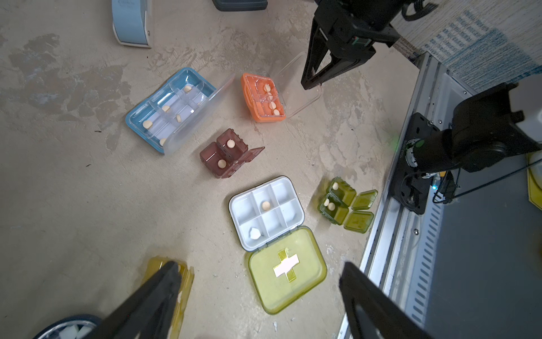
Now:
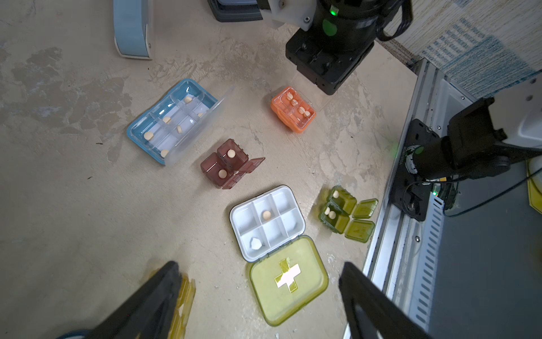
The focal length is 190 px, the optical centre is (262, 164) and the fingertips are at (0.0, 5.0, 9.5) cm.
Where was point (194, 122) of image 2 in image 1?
[193, 111]
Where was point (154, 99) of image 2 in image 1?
[153, 87]
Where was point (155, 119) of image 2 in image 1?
[155, 108]
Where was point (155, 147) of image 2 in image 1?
[154, 135]
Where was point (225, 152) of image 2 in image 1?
[225, 142]
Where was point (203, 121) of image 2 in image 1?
[202, 109]
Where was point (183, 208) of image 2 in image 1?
[182, 197]
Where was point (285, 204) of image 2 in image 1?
[284, 195]
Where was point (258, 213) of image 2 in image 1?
[257, 203]
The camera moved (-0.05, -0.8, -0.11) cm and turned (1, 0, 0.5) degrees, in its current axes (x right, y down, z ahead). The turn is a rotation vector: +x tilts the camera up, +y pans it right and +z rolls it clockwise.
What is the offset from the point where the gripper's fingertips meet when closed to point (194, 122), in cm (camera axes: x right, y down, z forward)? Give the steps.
In image 1: (193, 111)
Lens distortion: small
Without the rotation = (193, 111) rotated by (-1, 0, -0.5) degrees = (193, 115)
Shift in y = 115 − 122 = -7 px, too small to triangulate
Depth ≈ 26.3 cm
Right of the camera ≈ -9.3 cm
Down from the camera ≈ -5.4 cm
Offset = (right, down, depth) − fingertips = (-9.3, -5.4, 26.3) − (0.0, 5.0, 9.5) = (-9.3, -10.4, 16.8) cm
Between the fingers? no
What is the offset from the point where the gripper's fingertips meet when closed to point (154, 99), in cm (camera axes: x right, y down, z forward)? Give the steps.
In image 1: (153, 87)
Lens distortion: small
Without the rotation = (153, 87) rotated by (-1, 0, -0.5) degrees = (153, 92)
Shift in y = 92 − 99 = -7 px, too small to triangulate
Depth ≈ 26.6 cm
Right of the camera ≈ -15.1 cm
Down from the camera ≈ -8.6 cm
Offset = (right, down, depth) − fingertips = (-15.1, -8.6, 26.6) − (0.0, 5.0, 9.5) = (-15.1, -13.6, 17.1) cm
Between the fingers? no
